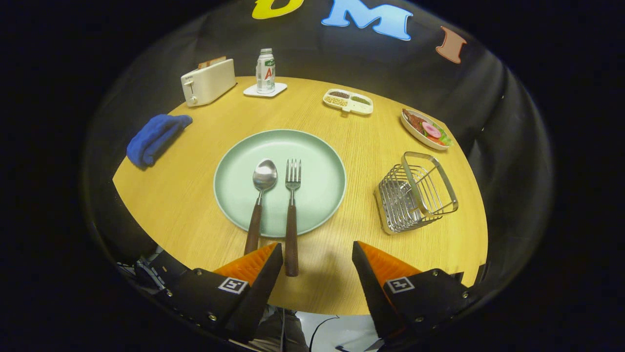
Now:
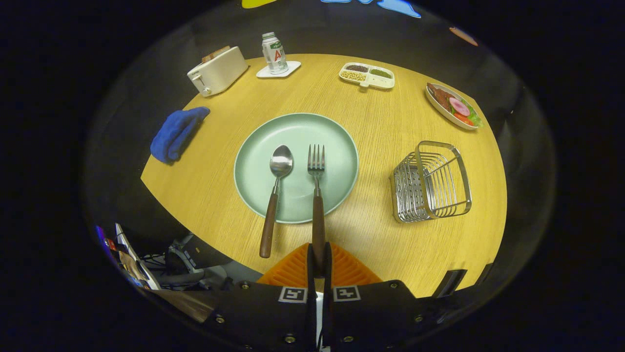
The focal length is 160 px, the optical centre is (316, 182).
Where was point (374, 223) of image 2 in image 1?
[364, 237]
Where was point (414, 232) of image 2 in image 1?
[404, 243]
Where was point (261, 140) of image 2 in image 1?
[245, 152]
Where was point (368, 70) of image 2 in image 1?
[349, 97]
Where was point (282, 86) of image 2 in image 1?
[268, 105]
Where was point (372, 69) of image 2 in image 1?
[353, 96]
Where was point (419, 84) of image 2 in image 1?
[394, 111]
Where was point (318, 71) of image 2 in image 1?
[302, 95]
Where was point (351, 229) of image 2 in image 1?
[342, 244]
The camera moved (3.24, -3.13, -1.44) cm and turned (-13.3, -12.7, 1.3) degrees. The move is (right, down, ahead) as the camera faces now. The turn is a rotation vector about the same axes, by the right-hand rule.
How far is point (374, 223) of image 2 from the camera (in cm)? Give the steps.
In image 1: (364, 237)
Lens distortion: too large to triangulate
Depth by eye ≈ 22.5 cm
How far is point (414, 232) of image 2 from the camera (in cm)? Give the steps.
In image 1: (404, 243)
Lens distortion: too large to triangulate
Depth by eye ≈ 21.1 cm
